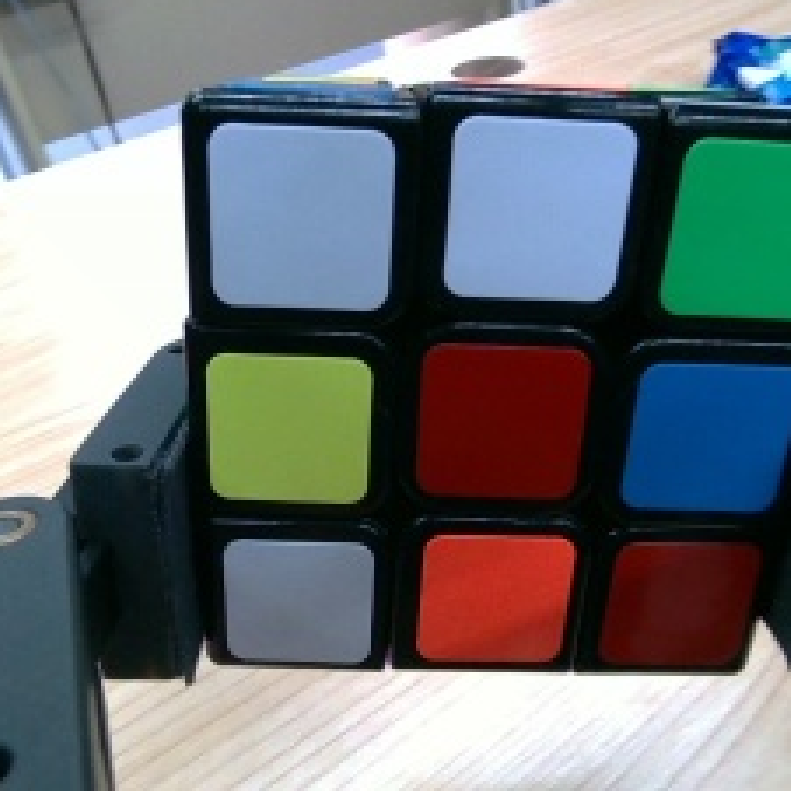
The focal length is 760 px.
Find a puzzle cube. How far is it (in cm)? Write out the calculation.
Position in the image: (509, 379)
Endpoints: (525, 666), (534, 88)
Size in pixels = sqrt((534 - 525)^2 + (666 - 88)^2) = 578 px
Physical size: about 6.1 cm
Depth = focal length * physical size / size in pixels = 760 * 6.1 / 578 = 8.0 cm
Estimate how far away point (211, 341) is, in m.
0.076
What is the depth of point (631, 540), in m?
0.080
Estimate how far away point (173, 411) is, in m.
0.083
